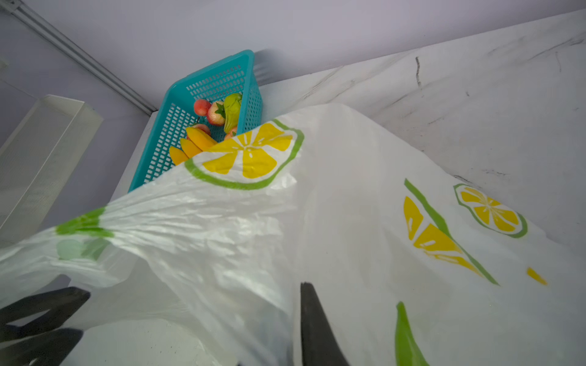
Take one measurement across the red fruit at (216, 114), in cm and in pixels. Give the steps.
Physical size ≈ 5.3 cm
Endpoints: (216, 102), (216, 125)
Apparent size = 125 - 102 = 23 px
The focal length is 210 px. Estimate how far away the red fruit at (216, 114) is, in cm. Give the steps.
Distance from the camera = focal length × physical size / apparent size = 210 × 5.3 / 23 = 48.4 cm
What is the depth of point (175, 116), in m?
0.521
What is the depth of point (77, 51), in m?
0.584
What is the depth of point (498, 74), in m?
0.319
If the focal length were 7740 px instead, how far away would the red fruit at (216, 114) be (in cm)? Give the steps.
Distance from the camera = focal length × physical size / apparent size = 7740 × 5.3 / 23 = 1783.6 cm
